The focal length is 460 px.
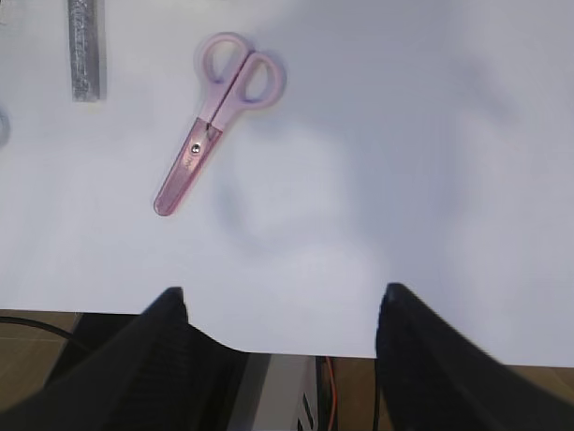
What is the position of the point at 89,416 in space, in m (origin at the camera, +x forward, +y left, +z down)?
(0.066, 0.028, 0.028)

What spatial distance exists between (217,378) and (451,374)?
2.191 ft

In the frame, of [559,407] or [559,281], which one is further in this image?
[559,281]

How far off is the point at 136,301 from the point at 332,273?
0.447 feet

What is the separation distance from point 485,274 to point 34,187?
30.0cm

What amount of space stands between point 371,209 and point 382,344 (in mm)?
181

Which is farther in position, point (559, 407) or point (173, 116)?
point (173, 116)

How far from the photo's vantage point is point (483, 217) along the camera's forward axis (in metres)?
0.28

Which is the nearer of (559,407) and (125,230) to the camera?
(559,407)

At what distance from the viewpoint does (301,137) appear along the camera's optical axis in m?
0.28

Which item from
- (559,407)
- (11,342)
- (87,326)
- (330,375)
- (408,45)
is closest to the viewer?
(559,407)

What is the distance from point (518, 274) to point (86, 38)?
0.30m

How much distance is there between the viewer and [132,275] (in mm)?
315

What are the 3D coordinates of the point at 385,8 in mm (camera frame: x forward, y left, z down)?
(266, -57, -120)

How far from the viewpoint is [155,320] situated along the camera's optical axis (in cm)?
9.6

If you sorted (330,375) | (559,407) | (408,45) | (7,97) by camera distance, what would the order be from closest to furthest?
(559,407), (408,45), (7,97), (330,375)

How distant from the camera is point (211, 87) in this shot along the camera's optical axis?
28.1cm

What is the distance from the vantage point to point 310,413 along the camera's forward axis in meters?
0.88

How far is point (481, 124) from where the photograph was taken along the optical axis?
273mm

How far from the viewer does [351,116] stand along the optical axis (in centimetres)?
28.0

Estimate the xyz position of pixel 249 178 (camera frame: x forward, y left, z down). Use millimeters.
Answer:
(294, 24, -24)

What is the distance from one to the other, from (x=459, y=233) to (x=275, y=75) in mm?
149

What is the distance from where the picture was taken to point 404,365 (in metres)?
0.10
